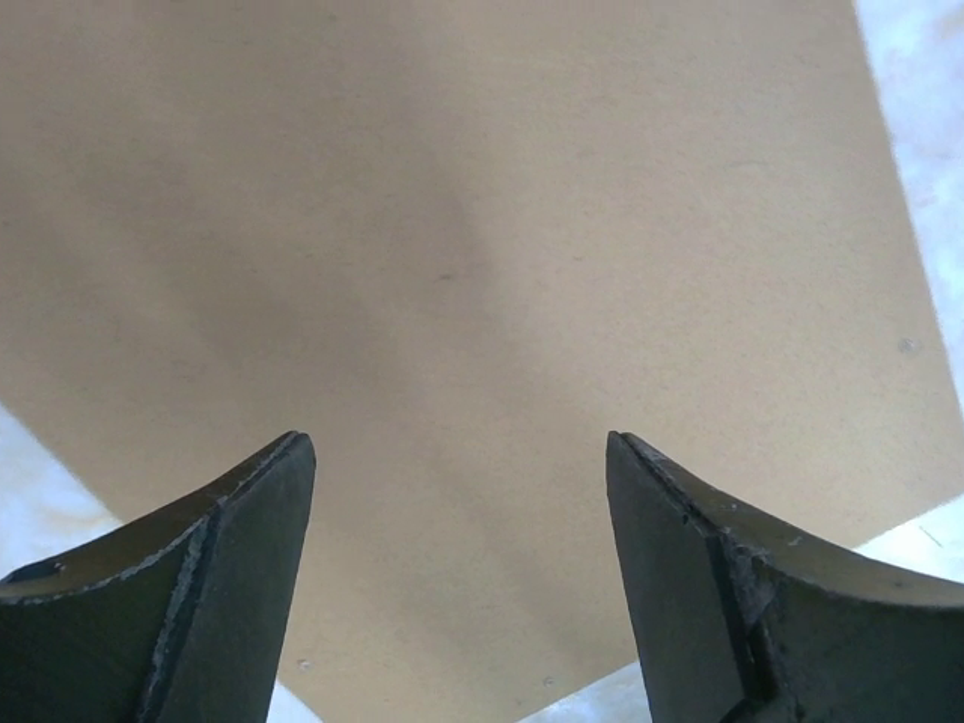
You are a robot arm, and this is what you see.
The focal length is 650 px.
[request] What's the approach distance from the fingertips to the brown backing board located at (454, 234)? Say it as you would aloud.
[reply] Nine centimetres.
